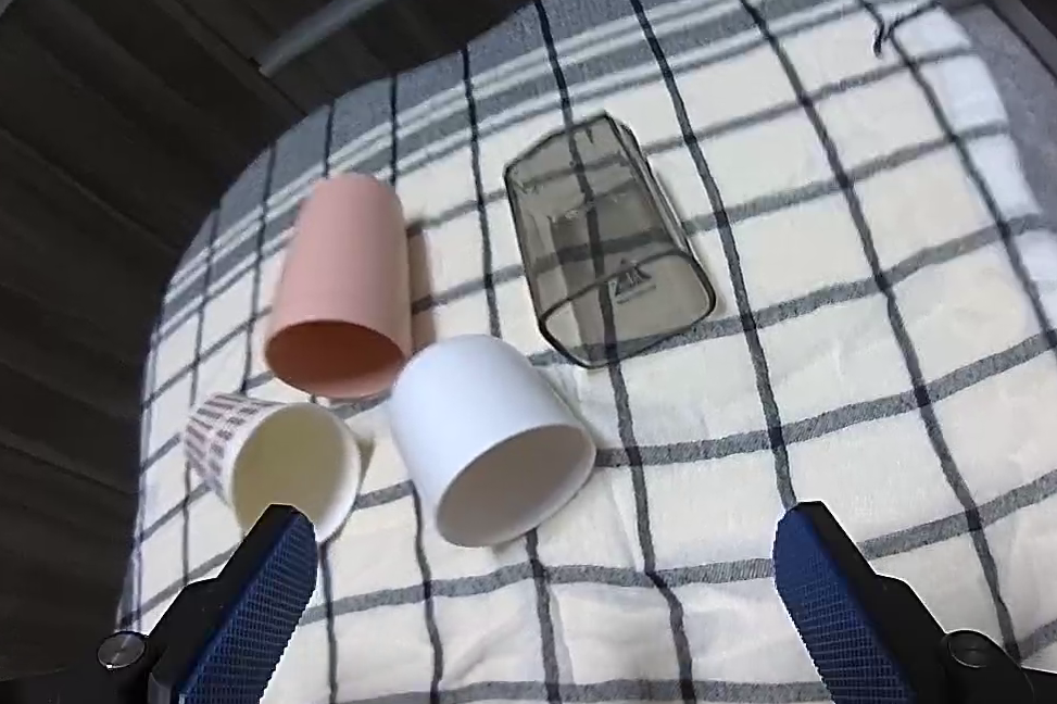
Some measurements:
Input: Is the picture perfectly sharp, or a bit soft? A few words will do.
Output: A bit soft
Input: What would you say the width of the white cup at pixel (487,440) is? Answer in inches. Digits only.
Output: 3.3
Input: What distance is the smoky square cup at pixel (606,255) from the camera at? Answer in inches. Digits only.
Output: 10.8
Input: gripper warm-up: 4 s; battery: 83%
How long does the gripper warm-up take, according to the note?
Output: The gripper warm-up takes 4 seconds.
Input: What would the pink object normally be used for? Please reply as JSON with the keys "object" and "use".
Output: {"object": "pink cup", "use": "holding drinks"}
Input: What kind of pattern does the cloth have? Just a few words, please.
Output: Dark checked lines on cream
